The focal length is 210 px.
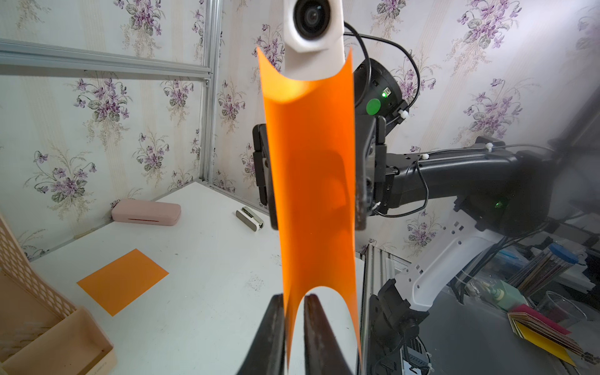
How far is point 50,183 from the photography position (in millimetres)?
469

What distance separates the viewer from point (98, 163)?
1.790 feet

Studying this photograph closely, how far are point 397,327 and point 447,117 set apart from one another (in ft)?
1.74

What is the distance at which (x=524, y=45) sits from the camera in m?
0.49

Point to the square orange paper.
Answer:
(311, 182)

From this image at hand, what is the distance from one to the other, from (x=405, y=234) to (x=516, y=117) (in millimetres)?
427

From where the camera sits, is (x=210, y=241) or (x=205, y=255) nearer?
(x=205, y=255)

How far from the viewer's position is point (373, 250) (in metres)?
0.77

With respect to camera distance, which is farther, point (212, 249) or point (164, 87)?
point (164, 87)

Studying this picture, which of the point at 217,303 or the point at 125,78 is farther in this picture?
the point at 125,78

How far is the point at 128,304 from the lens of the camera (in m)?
0.43

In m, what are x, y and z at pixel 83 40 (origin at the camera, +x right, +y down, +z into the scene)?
(-0.450, -0.286, 0.444)

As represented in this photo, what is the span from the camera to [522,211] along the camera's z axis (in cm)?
29.1

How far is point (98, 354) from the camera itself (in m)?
0.34

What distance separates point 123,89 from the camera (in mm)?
545

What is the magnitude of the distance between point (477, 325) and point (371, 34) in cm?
83.5

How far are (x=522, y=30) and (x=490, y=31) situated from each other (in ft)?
0.20

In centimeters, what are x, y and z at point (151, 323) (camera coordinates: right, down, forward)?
(-28.2, 25.3, 41.0)
